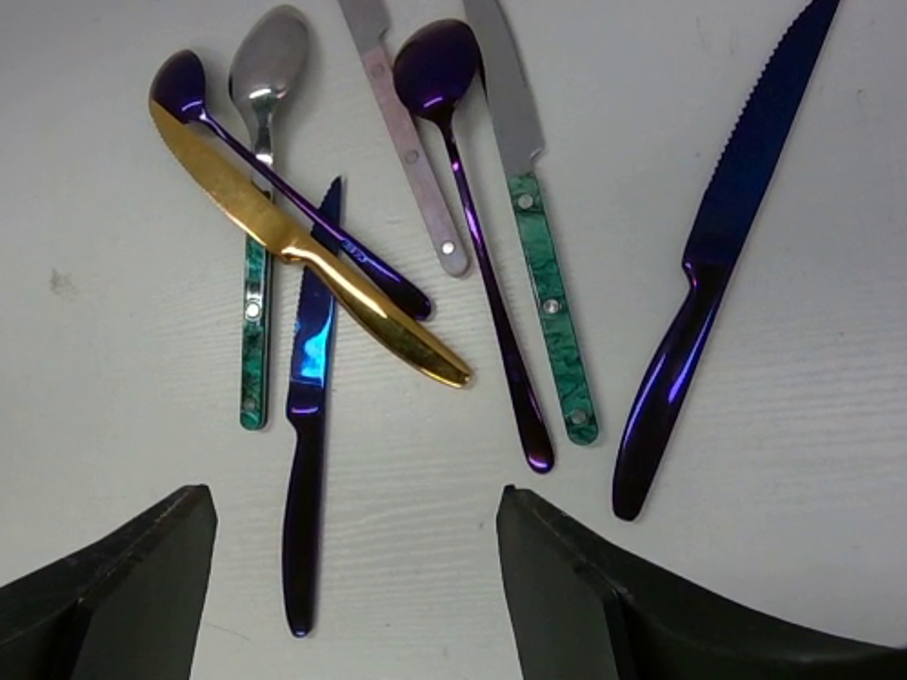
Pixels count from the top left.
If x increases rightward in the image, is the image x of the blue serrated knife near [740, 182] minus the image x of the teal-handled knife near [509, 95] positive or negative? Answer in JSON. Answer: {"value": "positive"}
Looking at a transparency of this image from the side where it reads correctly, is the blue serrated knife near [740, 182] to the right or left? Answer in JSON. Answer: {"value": "right"}
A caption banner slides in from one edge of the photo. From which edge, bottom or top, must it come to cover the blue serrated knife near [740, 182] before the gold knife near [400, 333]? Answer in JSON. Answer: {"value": "top"}
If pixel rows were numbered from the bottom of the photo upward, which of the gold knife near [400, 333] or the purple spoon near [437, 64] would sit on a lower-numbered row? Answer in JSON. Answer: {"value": "the gold knife"}
